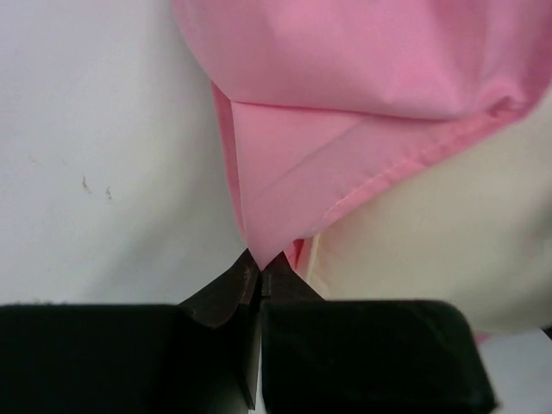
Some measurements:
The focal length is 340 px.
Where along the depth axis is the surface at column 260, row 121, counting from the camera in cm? Around 18.3 cm.
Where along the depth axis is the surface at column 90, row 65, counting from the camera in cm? Around 21.6 cm.
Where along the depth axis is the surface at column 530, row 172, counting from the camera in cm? Around 21.4 cm.
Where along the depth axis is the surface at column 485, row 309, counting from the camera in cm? Around 24.4 cm.
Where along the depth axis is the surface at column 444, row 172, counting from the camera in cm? Around 21.5 cm.
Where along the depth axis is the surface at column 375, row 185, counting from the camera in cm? Around 19.5 cm.
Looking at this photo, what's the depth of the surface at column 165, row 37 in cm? Around 20.9 cm.
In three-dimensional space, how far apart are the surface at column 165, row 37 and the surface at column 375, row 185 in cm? Around 15.9 cm.
